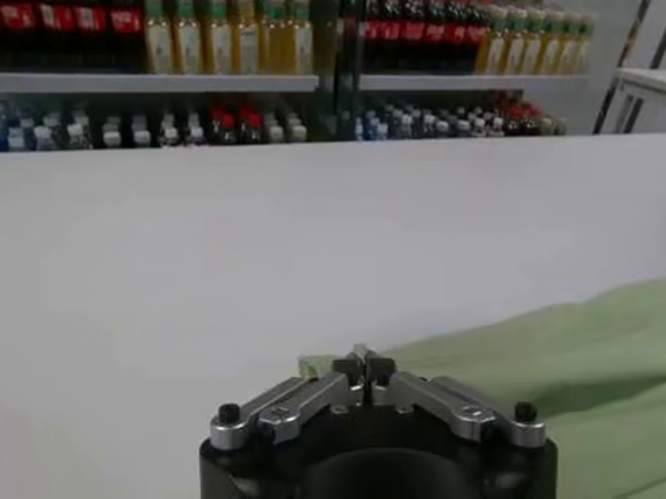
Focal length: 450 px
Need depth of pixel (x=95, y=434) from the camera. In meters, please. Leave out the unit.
0.226
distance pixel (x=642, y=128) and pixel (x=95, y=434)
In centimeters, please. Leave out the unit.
314.4
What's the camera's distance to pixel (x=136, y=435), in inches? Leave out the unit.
9.0
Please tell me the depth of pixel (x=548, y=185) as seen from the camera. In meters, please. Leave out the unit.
0.548
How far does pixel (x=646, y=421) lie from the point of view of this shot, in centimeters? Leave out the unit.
25.9
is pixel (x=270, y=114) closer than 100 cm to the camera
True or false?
False
